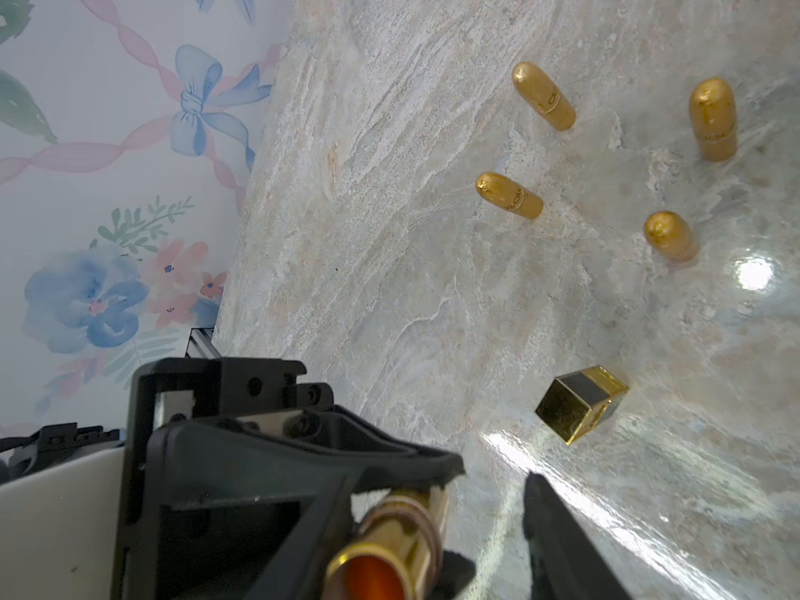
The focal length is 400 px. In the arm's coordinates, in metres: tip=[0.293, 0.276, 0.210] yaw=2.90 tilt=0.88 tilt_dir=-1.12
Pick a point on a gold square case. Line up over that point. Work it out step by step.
Gold square case: at (581, 402)
Spot straight below the gripper: (445, 493)
Offset right in the picture ≈ -0.010 m (measured in the arm's xy plane; from this camera angle, the point appears right of the landing spot)
Offset up in the picture ≈ 0.006 m
Picture right, in the arm's axes = (cos(yaw), sin(yaw)) = (cos(2.90), sin(2.90)) = (-0.971, 0.239)
Picture up, in the arm's axes = (-sin(yaw), cos(yaw)) = (-0.239, -0.971)
Move = offset right · picture right + offset up · picture up = -0.010 · (-0.971, 0.239) + 0.006 · (-0.239, -0.971) = (0.008, -0.008) m
Goal = tip + move = (0.293, 0.276) + (0.008, -0.008) = (0.301, 0.268) m
Length of the move = √(0.008² + (-0.008)²) = 0.011 m
Lined up already (within 0.02 m)? 0.011 < 0.02, so yes
